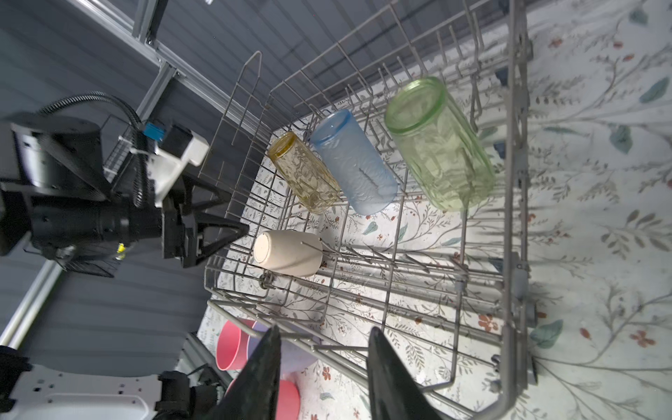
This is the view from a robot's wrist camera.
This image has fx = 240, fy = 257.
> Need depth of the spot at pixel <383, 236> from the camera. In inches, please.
Maybe 15.9 in.
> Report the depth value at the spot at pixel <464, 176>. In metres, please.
It's roughly 0.252 m from the lens.
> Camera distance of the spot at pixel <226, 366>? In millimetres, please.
Estimated at 416 mm.
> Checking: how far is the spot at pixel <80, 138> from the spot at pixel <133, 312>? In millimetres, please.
Estimated: 651 mm.
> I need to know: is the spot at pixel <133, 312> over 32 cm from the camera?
Yes.
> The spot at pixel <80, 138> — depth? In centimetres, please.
It's 22.5 cm away.
